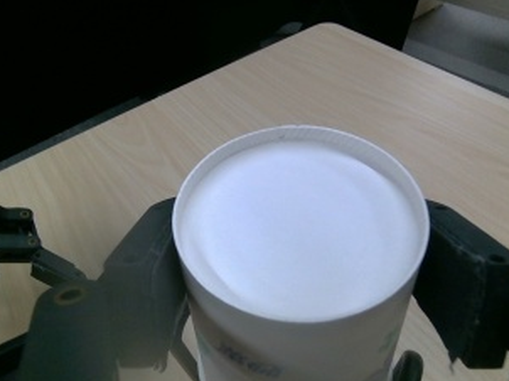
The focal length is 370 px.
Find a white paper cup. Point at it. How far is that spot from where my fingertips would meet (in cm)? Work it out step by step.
Where the fingertips would meet: pixel (292, 219), depth ~ 11.2 cm
White paper cup: pixel (300, 214), depth ~ 8.2 cm
Forward = object depth - fingertip depth = 8.2 - 11.2 = -3.0 cm
Right of the fingertips ~ -0.1 cm
Down from the fingertips ~ -0.3 cm
Distance = sqrt(forward**2 + right**2 + down**2) = sqrt((-3.0)**2 + (-0.1)**2 + (-0.3)**2) = 3.0 cm
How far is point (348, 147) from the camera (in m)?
0.09
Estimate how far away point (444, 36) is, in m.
1.76
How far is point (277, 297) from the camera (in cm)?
7.0
